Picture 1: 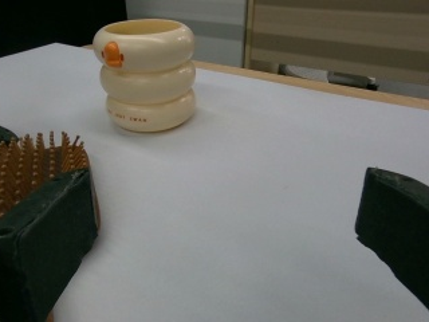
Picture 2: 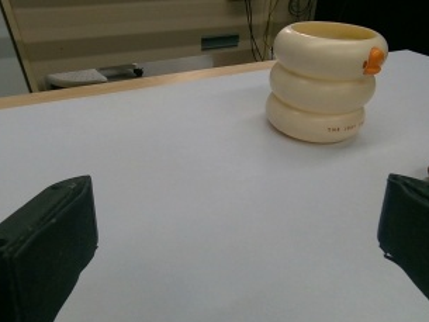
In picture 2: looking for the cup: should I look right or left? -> right
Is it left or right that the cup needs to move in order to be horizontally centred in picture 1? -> right
